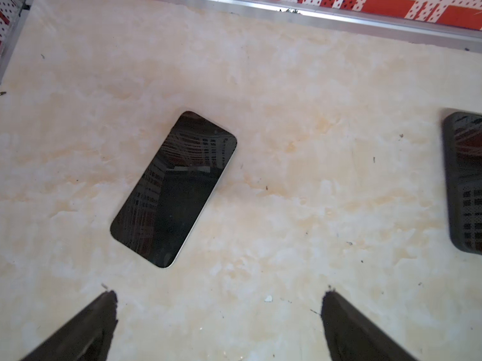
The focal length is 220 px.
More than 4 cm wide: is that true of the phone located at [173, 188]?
yes
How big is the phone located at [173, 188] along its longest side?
14.5 cm, roughly.
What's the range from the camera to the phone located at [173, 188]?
That's 21.9 cm.
